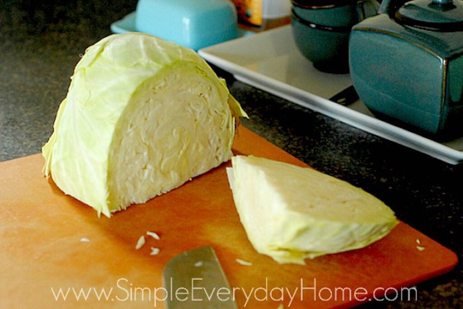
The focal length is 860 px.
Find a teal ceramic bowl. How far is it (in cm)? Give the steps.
Pixel: (323, 45)
Endpoints: (291, 21), (348, 64)
Apparent size = sqrt((348 - 291)**2 + (64 - 21)**2) = 71 px
Actual size ~ 7.4 cm
Distance = focal length * actual size / apparent size = 860 * 7.4 / 71 = 89.6 cm
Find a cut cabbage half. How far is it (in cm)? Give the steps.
Pixel: (138, 123)
Endpoints: (46, 174), (217, 77)
Apparent size = sqrt((217 - 46)**2 + (174 - 77)**2) = 197 px
Actual size ~ 16.1 cm
Distance = focal length * actual size / apparent size = 860 * 16.1 / 197 = 70.3 cm
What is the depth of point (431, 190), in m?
0.739
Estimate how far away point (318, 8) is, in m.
0.862
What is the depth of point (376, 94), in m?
0.789
